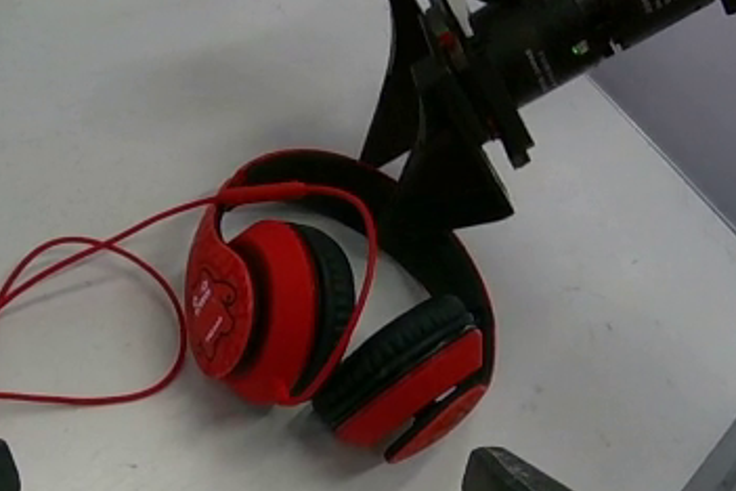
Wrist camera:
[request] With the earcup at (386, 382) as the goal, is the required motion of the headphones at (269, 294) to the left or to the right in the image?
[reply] right
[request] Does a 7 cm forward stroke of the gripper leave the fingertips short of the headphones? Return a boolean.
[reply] true
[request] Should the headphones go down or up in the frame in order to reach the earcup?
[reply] down
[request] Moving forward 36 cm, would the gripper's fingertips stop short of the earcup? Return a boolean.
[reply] false
